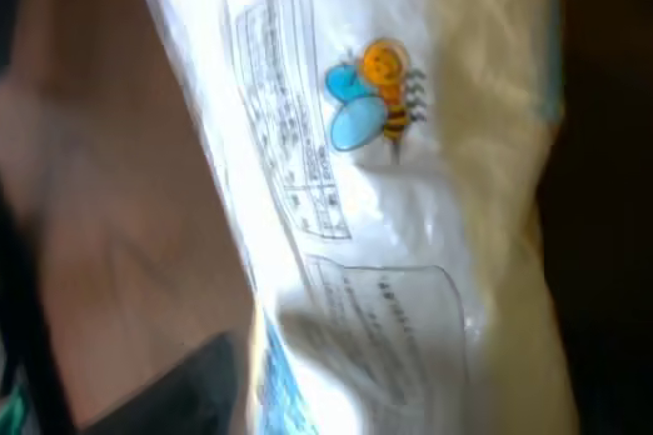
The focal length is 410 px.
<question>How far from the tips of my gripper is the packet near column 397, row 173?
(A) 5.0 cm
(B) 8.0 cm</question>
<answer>A</answer>
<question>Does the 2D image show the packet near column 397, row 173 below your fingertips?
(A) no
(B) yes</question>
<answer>A</answer>
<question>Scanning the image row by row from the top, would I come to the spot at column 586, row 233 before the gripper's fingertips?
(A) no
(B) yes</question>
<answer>B</answer>
